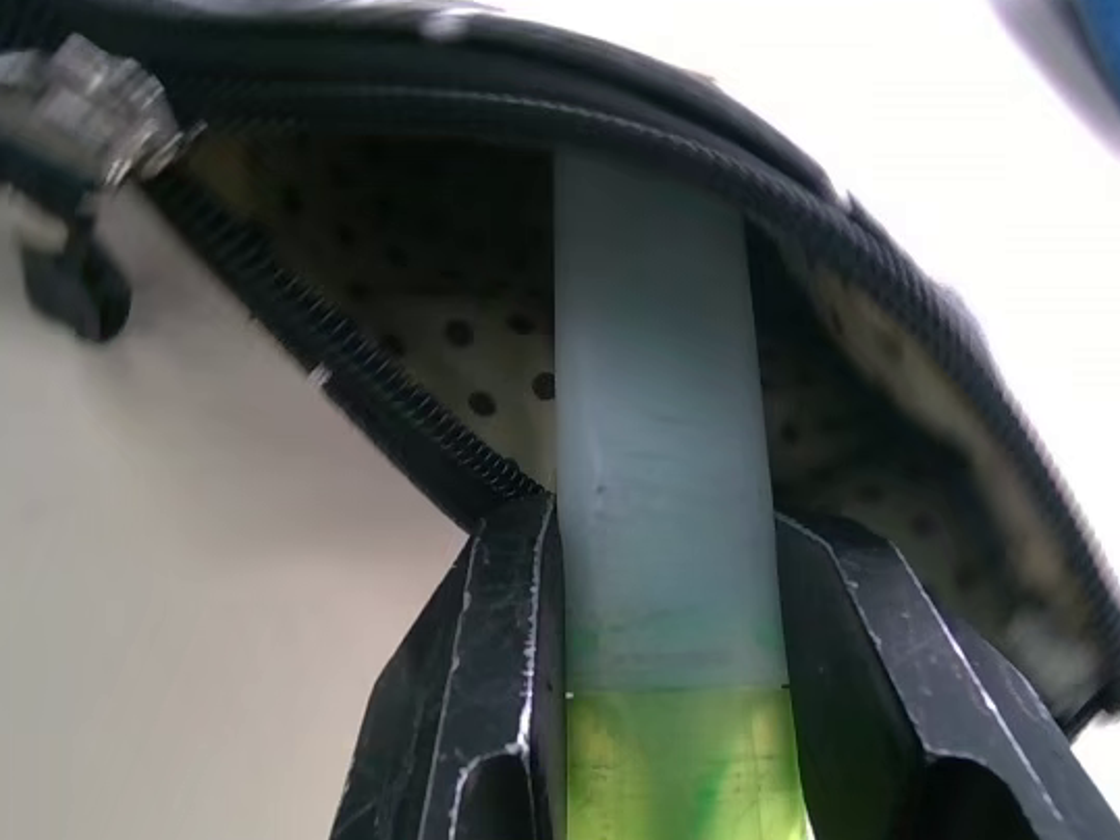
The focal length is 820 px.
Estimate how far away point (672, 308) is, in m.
0.094
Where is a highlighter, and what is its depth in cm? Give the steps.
Pixel: (657, 541)
Endpoints: (565, 547), (774, 542)
Apparent size = sqrt((774 - 565)**2 + (547 - 542)**2) = 209 px
True size ~ 2.2 cm
Depth = focal length * true size / apparent size = 820 * 2.2 / 209 = 8.6 cm
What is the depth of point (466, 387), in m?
0.106
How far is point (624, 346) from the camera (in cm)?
9.2
